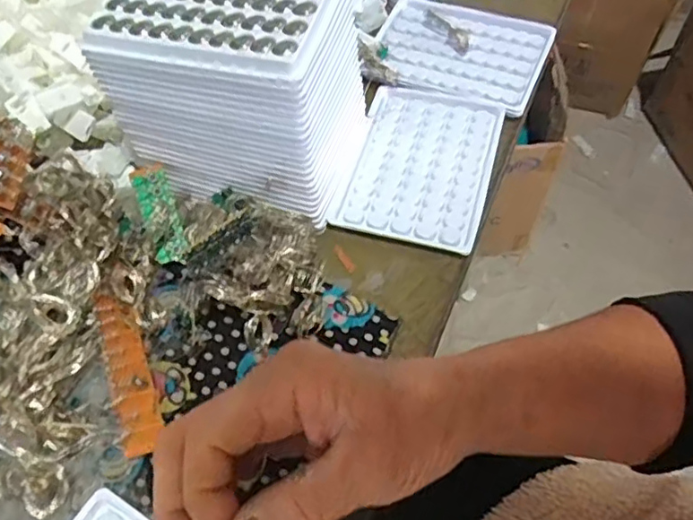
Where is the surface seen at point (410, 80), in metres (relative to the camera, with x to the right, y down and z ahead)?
(0.048, -0.135, 0.453)

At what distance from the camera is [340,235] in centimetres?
39.2

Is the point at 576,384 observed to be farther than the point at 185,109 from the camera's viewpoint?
No

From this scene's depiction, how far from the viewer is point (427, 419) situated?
0.23 m

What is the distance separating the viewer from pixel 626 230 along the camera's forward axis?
122.6cm

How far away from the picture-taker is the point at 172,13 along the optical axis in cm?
32.5

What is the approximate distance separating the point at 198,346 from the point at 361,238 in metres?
0.12

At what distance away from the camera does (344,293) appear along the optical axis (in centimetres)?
36.7

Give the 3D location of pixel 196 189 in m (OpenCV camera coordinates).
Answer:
(-0.100, -0.047, 0.402)

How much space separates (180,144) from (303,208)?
0.09m

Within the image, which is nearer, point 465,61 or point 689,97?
point 465,61

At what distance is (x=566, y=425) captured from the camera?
275 millimetres

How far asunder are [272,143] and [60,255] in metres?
0.14

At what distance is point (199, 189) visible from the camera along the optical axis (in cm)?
40.1

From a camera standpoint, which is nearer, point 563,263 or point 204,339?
point 204,339

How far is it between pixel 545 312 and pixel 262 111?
0.95 metres

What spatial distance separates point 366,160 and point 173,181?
0.431ft

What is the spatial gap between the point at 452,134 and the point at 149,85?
0.21m

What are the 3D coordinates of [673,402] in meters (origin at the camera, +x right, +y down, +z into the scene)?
(0.156, 0.068, 0.289)

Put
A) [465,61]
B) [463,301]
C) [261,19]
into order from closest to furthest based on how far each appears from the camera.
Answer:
[261,19] → [465,61] → [463,301]

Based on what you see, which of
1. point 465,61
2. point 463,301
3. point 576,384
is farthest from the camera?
point 463,301

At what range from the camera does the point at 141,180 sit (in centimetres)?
38.4

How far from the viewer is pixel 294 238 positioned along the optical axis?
1.200ft
